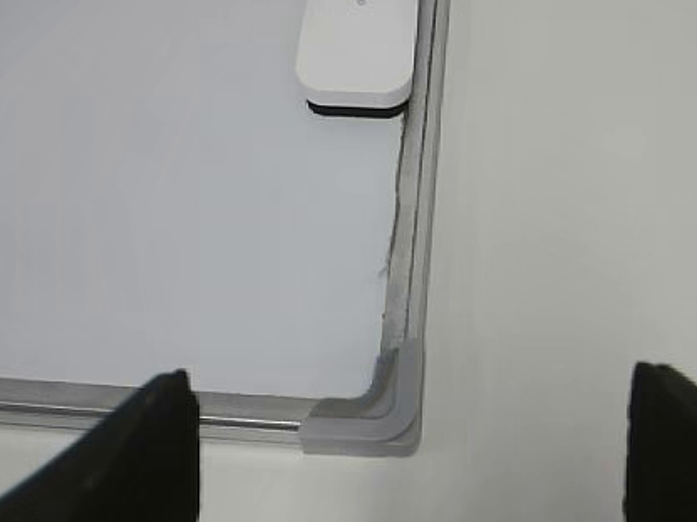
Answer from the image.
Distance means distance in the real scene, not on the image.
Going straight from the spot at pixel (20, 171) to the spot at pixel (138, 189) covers 6.2 centimeters.
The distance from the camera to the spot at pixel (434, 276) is 37.7 centimeters.
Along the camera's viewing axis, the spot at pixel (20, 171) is 42.5 centimeters out.
